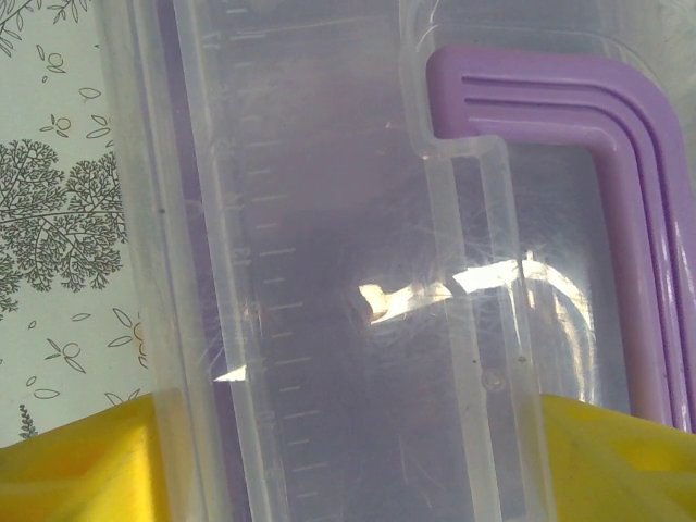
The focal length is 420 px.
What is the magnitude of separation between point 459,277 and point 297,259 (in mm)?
82

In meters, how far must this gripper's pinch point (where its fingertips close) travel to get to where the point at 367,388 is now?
0.12

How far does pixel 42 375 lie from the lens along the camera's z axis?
18.4 cm

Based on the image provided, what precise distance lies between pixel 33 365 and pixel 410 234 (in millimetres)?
181

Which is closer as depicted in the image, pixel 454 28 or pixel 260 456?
pixel 260 456

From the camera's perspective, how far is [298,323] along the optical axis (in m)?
0.20

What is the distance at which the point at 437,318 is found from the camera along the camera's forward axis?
21.3cm

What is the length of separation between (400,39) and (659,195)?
0.16 meters

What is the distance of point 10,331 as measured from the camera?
182mm

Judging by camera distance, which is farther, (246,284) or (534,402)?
(246,284)

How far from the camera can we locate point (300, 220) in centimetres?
20.5

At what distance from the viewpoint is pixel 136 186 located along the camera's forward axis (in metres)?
0.19

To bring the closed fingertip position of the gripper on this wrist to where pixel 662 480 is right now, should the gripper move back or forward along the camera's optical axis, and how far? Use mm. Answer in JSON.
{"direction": "back", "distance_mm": 35}

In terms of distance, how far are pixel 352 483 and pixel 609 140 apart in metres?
0.22

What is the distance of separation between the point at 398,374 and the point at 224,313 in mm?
90

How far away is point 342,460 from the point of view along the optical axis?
0.676ft

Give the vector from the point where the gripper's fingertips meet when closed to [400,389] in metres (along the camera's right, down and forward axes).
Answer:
(0.023, 0.029, 0.117)

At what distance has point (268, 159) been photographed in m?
0.20

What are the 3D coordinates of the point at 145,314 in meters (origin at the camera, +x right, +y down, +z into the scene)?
(-0.094, 0.024, 0.192)

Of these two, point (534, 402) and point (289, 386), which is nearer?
point (534, 402)

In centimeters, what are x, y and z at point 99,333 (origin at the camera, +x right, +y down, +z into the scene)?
(-11.3, 3.2, 18.8)

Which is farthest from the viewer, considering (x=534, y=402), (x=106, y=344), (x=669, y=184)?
(x=669, y=184)

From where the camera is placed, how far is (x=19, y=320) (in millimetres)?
183

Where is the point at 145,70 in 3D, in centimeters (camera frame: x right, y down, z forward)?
(-9.5, -8.8, 19.3)

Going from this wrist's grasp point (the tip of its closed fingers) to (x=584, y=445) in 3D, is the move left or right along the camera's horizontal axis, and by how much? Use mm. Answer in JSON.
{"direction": "right", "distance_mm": 36}

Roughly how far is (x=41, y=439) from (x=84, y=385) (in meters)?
0.14

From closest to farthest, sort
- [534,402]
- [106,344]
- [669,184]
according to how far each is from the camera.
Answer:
1. [534,402]
2. [106,344]
3. [669,184]
